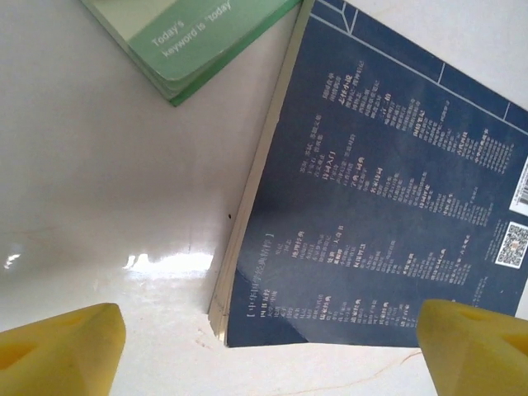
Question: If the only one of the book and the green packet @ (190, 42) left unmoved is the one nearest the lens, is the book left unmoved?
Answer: No

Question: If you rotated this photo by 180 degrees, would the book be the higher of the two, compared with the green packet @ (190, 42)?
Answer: Yes

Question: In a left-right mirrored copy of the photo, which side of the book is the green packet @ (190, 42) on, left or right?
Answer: Right

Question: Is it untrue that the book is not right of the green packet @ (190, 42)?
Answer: Yes

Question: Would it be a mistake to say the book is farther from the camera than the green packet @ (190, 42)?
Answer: No

